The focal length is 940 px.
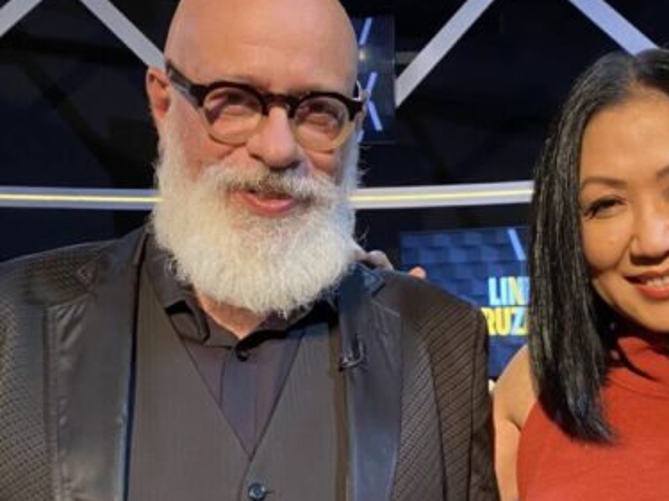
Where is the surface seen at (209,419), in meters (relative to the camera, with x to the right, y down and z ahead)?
(-0.16, 0.22, 1.23)

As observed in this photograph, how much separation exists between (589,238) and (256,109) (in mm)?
491

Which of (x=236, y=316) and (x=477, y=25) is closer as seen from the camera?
(x=236, y=316)

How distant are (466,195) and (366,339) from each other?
2059 millimetres

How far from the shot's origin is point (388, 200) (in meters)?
3.39

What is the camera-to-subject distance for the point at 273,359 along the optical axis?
4.30ft

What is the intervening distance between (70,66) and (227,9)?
2.58 meters

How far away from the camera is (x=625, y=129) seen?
4.10 feet

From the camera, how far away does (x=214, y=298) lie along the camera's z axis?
1.32 m

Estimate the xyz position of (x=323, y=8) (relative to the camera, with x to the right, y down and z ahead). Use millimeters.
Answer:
(-14, -338, 1331)

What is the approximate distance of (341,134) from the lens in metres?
1.33

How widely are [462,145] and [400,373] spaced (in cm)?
241

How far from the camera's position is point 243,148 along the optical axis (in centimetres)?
131

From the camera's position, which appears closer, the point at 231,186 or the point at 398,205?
the point at 231,186

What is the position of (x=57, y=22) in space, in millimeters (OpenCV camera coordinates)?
(-1054, -872, 3735)

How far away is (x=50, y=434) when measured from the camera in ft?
3.90

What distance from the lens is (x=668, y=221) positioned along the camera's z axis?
48.0 inches

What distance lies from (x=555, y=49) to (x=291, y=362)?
2.55 metres

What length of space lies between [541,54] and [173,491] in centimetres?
274

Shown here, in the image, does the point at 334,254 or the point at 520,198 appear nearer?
the point at 334,254

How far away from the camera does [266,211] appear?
1.33 m
